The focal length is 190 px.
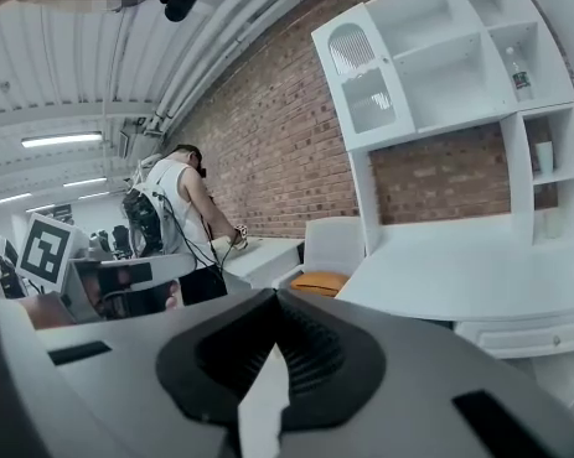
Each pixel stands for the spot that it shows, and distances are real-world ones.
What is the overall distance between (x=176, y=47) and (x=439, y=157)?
8.004 feet

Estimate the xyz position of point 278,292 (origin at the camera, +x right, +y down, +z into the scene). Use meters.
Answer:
(-0.005, 0.036, 0.106)

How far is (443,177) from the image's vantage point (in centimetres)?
77.9

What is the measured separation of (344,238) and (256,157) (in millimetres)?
980

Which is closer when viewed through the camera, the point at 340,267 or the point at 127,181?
the point at 340,267

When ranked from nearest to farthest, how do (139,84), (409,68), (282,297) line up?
(282,297), (409,68), (139,84)

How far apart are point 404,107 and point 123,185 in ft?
17.771

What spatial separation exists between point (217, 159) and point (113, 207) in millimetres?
3873

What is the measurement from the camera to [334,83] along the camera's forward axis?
67.2 cm

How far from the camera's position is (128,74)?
1.279 metres

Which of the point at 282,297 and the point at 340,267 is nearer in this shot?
the point at 282,297

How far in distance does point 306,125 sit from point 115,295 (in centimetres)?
129.5

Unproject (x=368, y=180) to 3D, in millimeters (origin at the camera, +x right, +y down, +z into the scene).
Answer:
(429, -245, 919)

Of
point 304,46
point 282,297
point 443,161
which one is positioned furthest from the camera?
point 304,46

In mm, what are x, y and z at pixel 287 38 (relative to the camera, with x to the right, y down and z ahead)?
(22, -1378, 964)

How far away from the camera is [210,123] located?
1.793 meters

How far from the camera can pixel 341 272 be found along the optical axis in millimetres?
1176

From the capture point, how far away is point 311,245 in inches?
51.79

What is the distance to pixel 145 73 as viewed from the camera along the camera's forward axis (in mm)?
1384

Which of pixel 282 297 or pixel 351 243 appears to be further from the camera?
pixel 351 243

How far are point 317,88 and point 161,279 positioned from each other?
1303 millimetres

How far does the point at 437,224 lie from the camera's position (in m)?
0.798

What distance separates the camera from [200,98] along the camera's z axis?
5.896 feet
